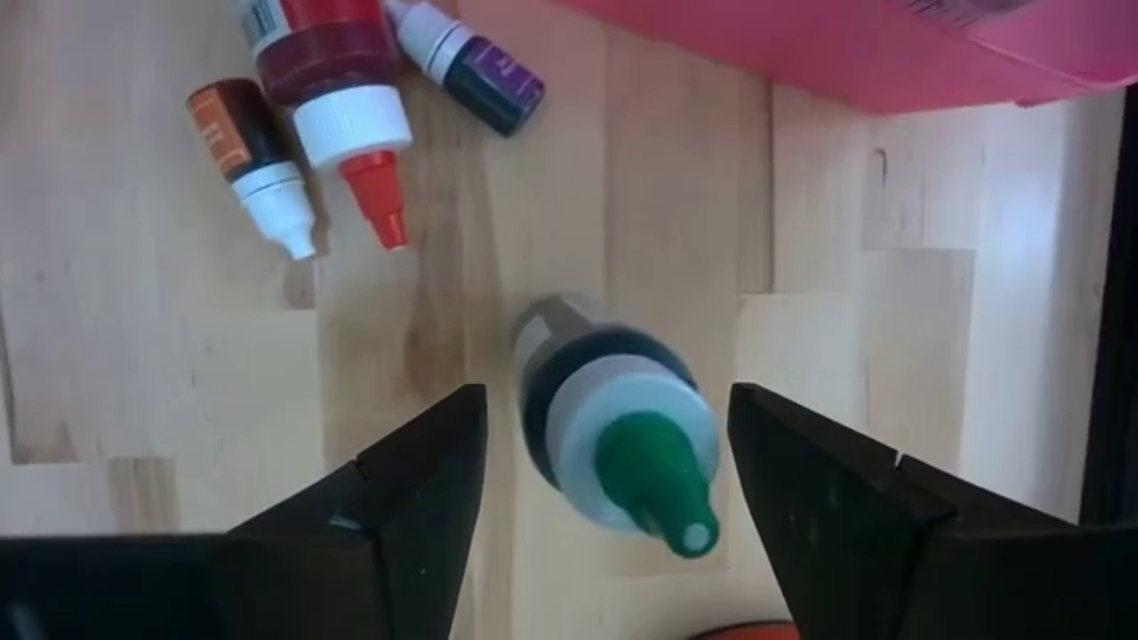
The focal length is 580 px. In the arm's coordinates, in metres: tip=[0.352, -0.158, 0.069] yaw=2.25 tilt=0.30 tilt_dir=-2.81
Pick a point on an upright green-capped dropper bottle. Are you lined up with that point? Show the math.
Upright green-capped dropper bottle: pixel (614, 427)
Going straight down, the gripper lands at: (622, 419)
Gap right in the picture ≈ -0.005 m
Gap up in the picture ≈ 0.003 m
Picture right, in the arm's axes = (cos(yaw), sin(yaw)) = (cos(2.25), sin(2.25)) = (-0.628, 0.778)
Picture up, in the arm's axes = (-sin(yaw), cos(yaw)) = (-0.778, -0.628)
Move = gap right · picture right + gap up · picture up = -0.005 · (-0.628, 0.778) + 0.003 · (-0.778, -0.628) = (0.001, -0.006) m
Goal = tip + move = (0.352, -0.158) + (0.001, -0.006) = (0.353, -0.164) m
Distance to move = √(0.001² + (-0.006)²) = 0.006 m
Lined up (within 0.02 m)? 0.006 < 0.02, so yes
